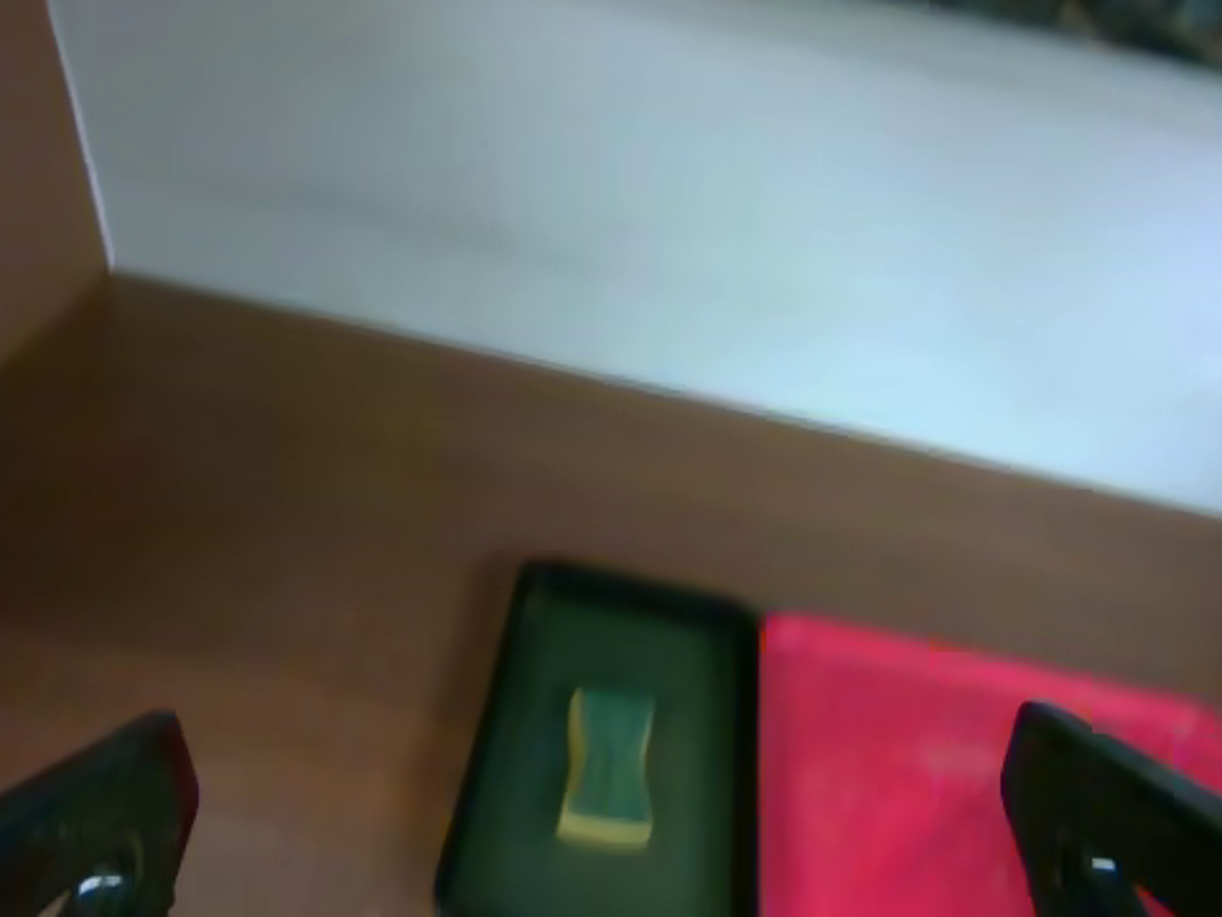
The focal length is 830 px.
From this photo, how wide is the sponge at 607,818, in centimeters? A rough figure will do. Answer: Roughly 5 centimeters.
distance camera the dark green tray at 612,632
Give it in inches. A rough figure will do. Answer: Roughly 25 inches.
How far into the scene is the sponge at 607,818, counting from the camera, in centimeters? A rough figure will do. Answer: 51 centimeters.
